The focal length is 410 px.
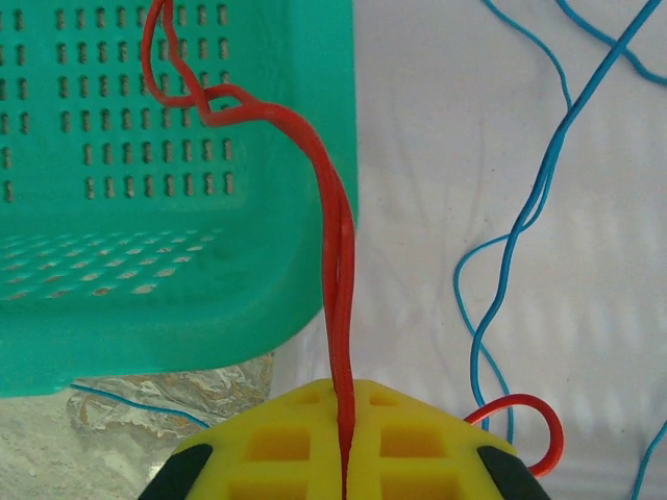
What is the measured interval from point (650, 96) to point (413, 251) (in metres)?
0.131

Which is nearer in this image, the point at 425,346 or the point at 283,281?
the point at 283,281

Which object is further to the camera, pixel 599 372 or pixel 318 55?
pixel 599 372

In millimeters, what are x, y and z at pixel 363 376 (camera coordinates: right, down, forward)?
(11, 58, 187)

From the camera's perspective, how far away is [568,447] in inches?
7.50

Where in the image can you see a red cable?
(339, 313)

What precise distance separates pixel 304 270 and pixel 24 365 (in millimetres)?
61

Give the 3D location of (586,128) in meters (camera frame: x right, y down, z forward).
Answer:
(0.114, -0.056, 0.186)

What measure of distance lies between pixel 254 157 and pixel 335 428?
13.7 cm

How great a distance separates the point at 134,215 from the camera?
0.594 ft

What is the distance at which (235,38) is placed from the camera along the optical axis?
17.9 cm

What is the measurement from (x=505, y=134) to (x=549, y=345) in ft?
0.325

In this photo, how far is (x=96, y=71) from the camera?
7.10 inches

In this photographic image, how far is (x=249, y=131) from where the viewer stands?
180 mm

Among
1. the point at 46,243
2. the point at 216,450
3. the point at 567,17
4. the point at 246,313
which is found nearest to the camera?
the point at 216,450

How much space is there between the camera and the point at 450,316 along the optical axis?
187 millimetres

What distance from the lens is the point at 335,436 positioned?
0.066m

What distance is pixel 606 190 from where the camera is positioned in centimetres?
18.7
